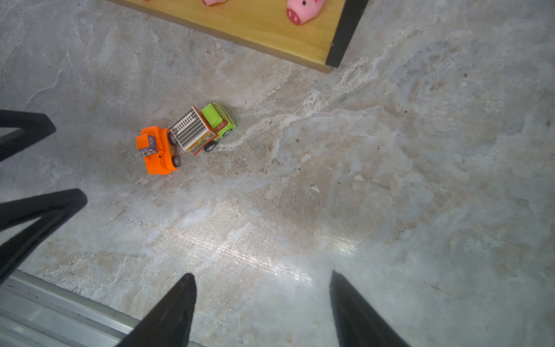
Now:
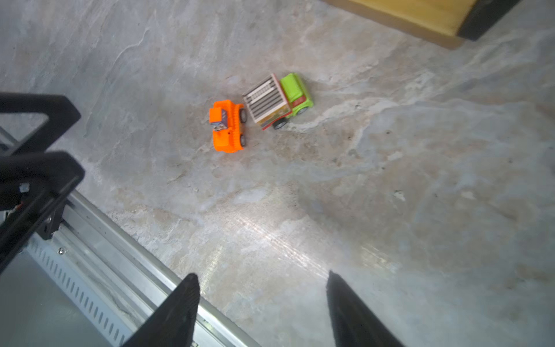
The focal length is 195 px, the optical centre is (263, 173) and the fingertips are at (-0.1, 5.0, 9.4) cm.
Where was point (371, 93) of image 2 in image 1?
[280, 111]
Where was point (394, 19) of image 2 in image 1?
[284, 54]
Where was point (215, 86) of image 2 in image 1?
[144, 120]
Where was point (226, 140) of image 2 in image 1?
[158, 163]
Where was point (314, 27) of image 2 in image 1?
[226, 62]
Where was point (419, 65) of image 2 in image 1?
[308, 86]
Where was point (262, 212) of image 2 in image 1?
[208, 229]
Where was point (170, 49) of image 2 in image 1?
[91, 89]
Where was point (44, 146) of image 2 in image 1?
out of view
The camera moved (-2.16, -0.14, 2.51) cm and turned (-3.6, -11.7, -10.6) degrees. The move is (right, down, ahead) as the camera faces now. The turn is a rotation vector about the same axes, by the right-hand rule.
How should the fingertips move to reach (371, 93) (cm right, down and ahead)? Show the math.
Match in image 1: (280, 111)
Lens distortion: small
Corrected for the turn = (280, 111) rotated by (3.6, 11.7, 10.6) degrees = (335, 102)
Shift in x = 335 - 371 = -36 px
Pixels from centre = 335 - 263 = 72 px
Depth = (focal length * move right - pixels from centre * move ahead) / shift = (195 * (-2.16) - 72 * 2.51) / (-36) = (-421.2 - 180.72) / (-36) = -601.92 / (-36) = 16.7 cm
Right of the camera ≈ 9.4 cm
Down from the camera ≈ -6.5 cm
From the fingertips = (right, down, depth) - fingertips = (9.4, -6.5, 16.7) - (-0.1, 5.0, 9.4) = (9.5, -11.5, 7.3) cm
Would the fingertips close on that exact spot? no
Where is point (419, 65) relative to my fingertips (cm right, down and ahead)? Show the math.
Match in image 1: (308, 86)
Lens distortion: small
Corrected for the turn = (308, 86) rotated by (3.6, 11.7, 10.6) degrees = (374, 78)
Shift in x = 374 - 419 = -45 px
Pixels from centre = 374 - 263 = 111 px
Depth = (focal length * move right - pixels from centre * move ahead) / shift = (195 * (-2.16) - 111 * 2.51) / (-45) = (-421.2 - 278.61) / (-45) = -699.81 / (-45) = 15.6 cm
Right of the camera ≈ 12.6 cm
Down from the camera ≈ -8.1 cm
From the fingertips = (right, down, depth) - fingertips = (12.6, -8.1, 15.6) - (-0.1, 5.0, 9.4) = (12.7, -13.1, 6.2) cm
Would the fingertips close on that exact spot? no
